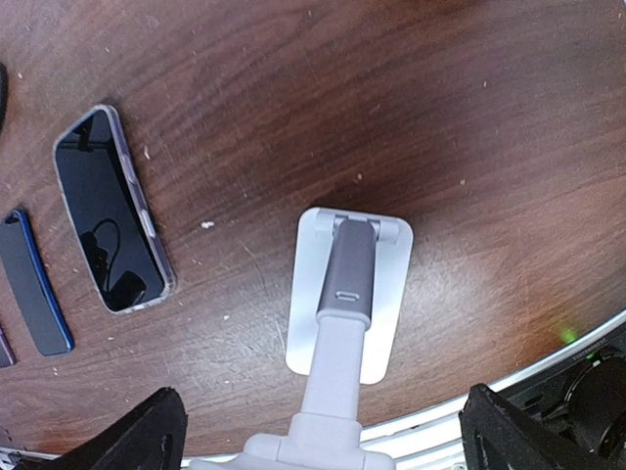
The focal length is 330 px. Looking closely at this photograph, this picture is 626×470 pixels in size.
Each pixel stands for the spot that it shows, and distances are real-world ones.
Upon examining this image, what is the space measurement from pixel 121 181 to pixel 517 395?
32.1cm

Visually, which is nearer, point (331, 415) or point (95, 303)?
point (331, 415)

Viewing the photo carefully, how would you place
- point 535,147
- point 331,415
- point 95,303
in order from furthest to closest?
point 95,303 → point 535,147 → point 331,415

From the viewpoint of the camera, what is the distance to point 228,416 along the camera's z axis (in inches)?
9.13

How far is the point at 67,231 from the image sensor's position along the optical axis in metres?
0.226

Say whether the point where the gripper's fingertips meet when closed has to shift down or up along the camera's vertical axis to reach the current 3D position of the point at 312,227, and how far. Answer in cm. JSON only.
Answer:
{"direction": "up", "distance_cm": 5.7}

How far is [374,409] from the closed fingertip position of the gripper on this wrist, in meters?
0.147

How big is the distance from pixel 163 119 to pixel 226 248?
9.8 centimetres

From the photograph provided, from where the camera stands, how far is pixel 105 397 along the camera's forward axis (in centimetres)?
25.2

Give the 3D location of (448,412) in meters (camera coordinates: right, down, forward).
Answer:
(0.096, 0.133, 0.207)

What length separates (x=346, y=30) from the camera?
0.176m

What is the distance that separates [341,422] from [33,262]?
12.03 inches

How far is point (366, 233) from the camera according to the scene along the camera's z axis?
15.9 centimetres

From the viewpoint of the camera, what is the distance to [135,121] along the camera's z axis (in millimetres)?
202

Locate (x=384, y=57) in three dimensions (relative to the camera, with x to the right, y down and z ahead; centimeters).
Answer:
(4.0, -10.4, 17.6)

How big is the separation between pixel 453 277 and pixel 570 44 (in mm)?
183

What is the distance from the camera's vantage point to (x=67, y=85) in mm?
206

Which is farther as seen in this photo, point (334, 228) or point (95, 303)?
point (95, 303)

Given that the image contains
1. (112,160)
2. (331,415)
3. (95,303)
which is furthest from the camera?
(95,303)

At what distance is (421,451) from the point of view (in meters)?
0.215

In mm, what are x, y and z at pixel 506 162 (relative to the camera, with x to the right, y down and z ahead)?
(114, -43, 176)

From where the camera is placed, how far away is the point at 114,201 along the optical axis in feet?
0.668

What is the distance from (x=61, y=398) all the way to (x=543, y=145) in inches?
20.03

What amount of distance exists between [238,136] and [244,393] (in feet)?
0.597

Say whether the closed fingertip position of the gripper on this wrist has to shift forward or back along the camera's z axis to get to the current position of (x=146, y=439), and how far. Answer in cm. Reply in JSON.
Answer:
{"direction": "back", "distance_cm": 2.2}

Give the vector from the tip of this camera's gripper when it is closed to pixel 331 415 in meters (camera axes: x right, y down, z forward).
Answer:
(0.002, 0.002, 0.001)

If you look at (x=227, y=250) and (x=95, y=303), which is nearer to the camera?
(x=227, y=250)
